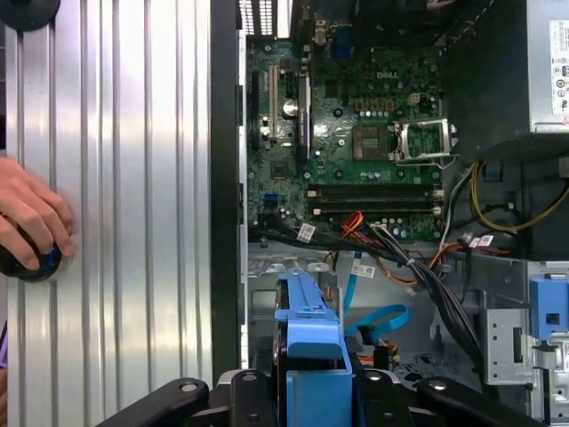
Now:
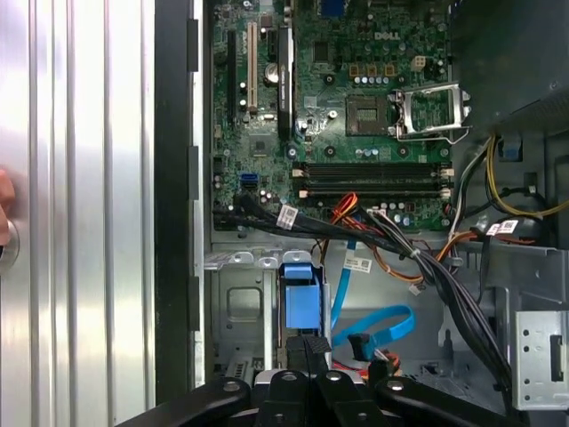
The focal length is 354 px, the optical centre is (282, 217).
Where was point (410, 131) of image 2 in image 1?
[407, 157]
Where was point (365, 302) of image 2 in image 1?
[369, 302]
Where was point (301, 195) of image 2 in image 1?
[315, 212]
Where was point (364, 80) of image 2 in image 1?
[368, 113]
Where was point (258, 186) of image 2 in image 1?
[278, 204]
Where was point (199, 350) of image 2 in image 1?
[244, 340]
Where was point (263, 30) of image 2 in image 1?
[282, 72]
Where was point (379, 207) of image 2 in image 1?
[380, 222]
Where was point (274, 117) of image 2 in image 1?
[291, 146]
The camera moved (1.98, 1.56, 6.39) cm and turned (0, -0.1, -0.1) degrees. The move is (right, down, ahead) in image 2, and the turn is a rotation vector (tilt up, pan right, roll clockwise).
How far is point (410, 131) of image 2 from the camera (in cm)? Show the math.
In image 1: (407, 157)
Lens distortion: small
Without the rotation = (407, 157) rotated by (0, 0.1, 0.1) degrees = (408, 157)
Parallax in y = 157 - 131 = 26 px
Pixels from centre = 157 - 217 = -60 px
Depth = (focal length * move down - pixels from centre * move ahead) / parallax = (354 * 1.56 - (-60) * 6.39) / 26 = (552.24 - (-383.4)) / 26 = 935.64 / 26 = 36.0 cm
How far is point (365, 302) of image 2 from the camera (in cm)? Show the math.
In image 1: (369, 302)
Lens distortion: small
Without the rotation = (369, 302) rotated by (0, 0.1, 0.1) degrees = (370, 302)
Parallax in x = 370 - 365 = 5 px, too small to triangulate
Depth by eye ≈ 37.5 cm
